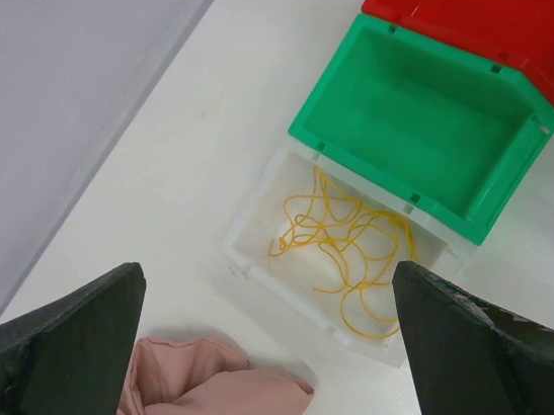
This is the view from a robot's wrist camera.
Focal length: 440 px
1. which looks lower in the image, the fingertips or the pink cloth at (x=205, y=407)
the pink cloth at (x=205, y=407)
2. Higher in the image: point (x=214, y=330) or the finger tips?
the finger tips
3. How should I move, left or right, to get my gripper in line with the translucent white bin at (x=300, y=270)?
right
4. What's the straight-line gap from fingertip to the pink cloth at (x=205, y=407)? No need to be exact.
about 31 cm
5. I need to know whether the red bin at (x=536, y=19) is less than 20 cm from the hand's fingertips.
nope
